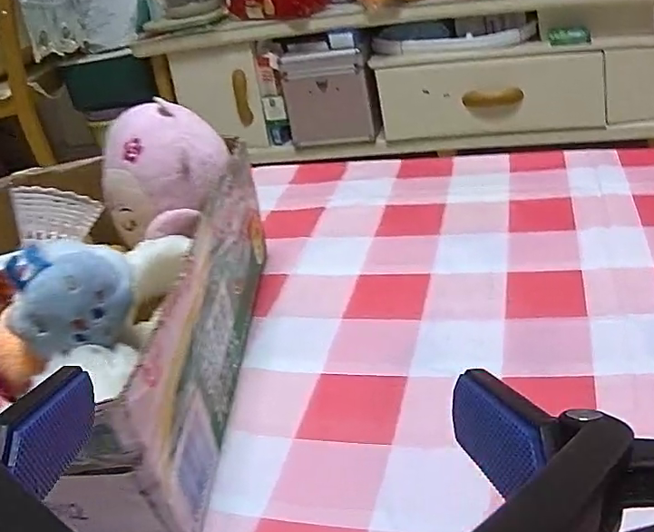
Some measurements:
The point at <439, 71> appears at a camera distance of 139.7 cm.
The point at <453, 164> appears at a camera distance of 60.0 cm.
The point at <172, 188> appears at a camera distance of 38.0 cm.
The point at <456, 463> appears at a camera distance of 30.5 cm.
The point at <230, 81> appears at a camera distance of 153.2 cm.
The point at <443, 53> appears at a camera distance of 138.8 cm.
